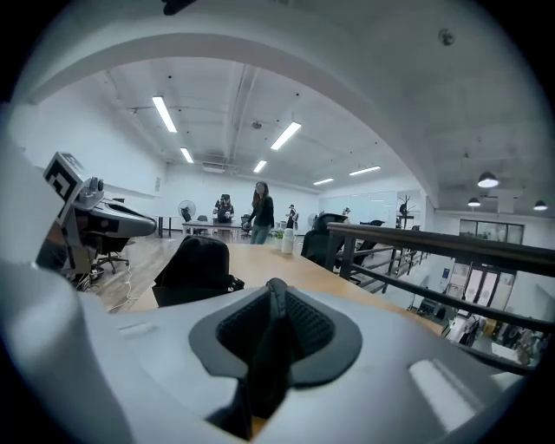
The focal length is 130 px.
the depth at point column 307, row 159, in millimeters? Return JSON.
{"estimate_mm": 5247}
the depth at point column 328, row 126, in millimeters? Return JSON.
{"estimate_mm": 3026}
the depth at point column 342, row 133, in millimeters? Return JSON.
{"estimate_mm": 3249}
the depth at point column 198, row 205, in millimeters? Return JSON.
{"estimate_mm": 5113}
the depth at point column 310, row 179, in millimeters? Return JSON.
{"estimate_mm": 6299}
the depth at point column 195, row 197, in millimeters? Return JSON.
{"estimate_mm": 5040}
